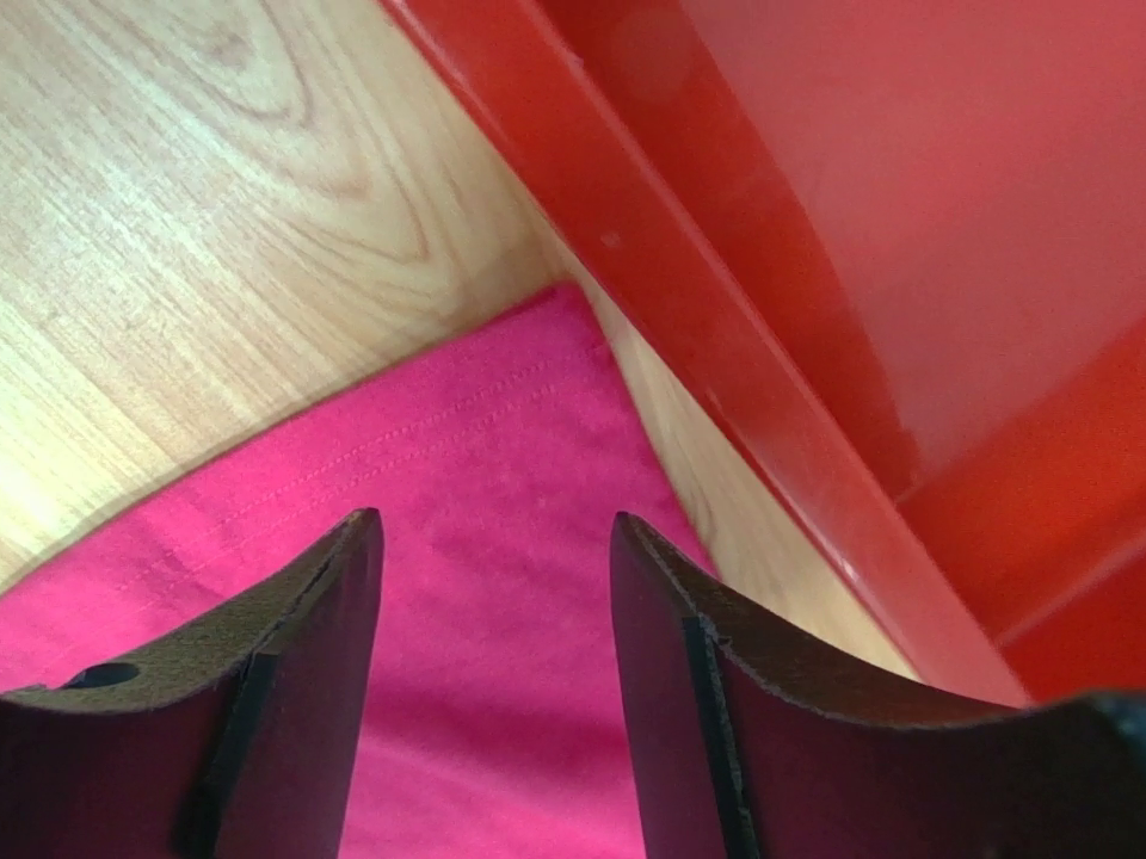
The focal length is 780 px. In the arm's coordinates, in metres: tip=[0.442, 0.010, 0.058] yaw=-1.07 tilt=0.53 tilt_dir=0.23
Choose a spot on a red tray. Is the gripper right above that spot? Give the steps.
Red tray: at (899, 201)
Spot straight below the gripper: (468, 449)
Offset right in the picture ≈ 0.101 m
Offset up in the picture ≈ 0.059 m
Picture right, in the arm's axes = (cos(yaw), sin(yaw)) = (cos(-1.07), sin(-1.07)) = (0.480, -0.877)
Picture up, in the arm's axes = (-sin(yaw), cos(yaw)) = (0.877, 0.480)
Move = offset right · picture right + offset up · picture up = 0.101 · (0.480, -0.877) + 0.059 · (0.877, 0.480) = (0.100, -0.060) m
Target = tip + move = (0.442, 0.010) + (0.100, -0.060) = (0.542, -0.050) m
Length of the move = √(0.100² + (-0.060)²) = 0.117 m
Lined up (within 0.02 m)? 0.117 ≥ 0.02, so no
